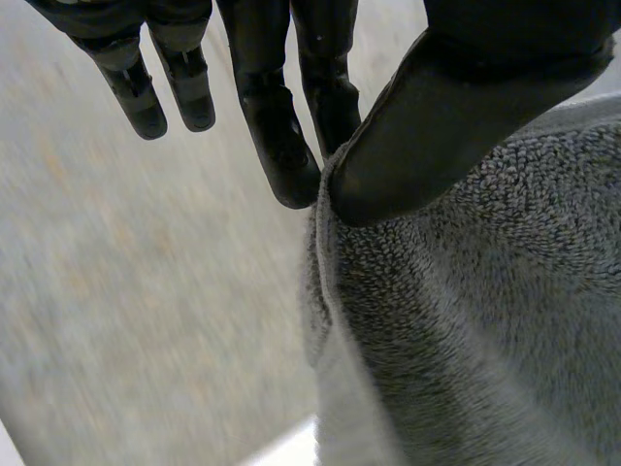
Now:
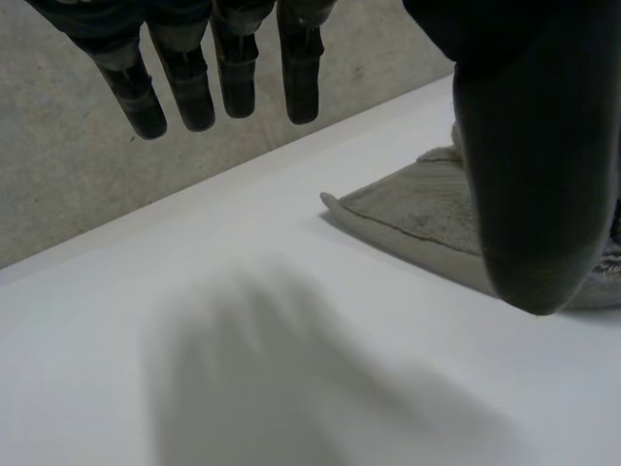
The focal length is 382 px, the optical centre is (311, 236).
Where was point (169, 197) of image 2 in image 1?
[294, 425]
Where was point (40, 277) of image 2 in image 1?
out of view
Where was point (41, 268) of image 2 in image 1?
out of view
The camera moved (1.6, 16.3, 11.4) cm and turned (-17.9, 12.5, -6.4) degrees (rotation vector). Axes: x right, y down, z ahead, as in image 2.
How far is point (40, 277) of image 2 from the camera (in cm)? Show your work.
Match in image 1: out of view, so can't triangulate
Depth by eye ≈ 43.9 cm
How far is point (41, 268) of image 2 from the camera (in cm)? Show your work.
Match in image 1: out of view, so can't triangulate
Depth by eye ≈ 47.1 cm
